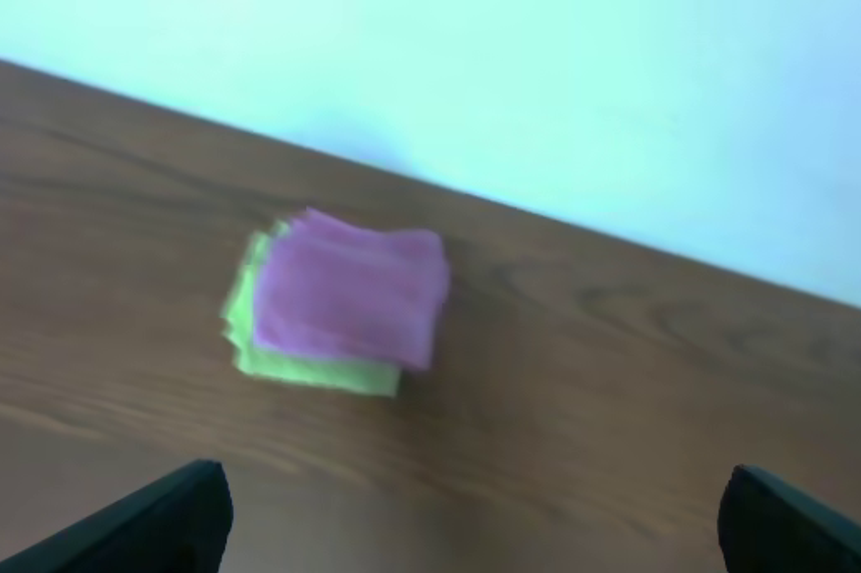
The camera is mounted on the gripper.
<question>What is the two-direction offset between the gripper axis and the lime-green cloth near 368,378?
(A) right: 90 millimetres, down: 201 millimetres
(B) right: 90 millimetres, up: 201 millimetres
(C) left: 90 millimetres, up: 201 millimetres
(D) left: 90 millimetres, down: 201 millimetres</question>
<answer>(D) left: 90 millimetres, down: 201 millimetres</answer>
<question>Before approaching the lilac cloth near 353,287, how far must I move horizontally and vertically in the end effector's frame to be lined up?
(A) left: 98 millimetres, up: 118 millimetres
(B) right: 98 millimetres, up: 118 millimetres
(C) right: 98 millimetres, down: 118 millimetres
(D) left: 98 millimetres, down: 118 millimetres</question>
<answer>(D) left: 98 millimetres, down: 118 millimetres</answer>
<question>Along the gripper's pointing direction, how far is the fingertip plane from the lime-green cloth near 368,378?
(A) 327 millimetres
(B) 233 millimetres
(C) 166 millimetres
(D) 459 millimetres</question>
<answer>(A) 327 millimetres</answer>
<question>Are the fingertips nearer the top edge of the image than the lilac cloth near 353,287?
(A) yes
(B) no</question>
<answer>(B) no</answer>
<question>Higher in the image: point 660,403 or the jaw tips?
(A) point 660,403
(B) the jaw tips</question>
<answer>(A) point 660,403</answer>
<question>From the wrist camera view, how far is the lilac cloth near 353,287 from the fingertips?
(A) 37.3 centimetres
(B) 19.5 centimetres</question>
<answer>(A) 37.3 centimetres</answer>
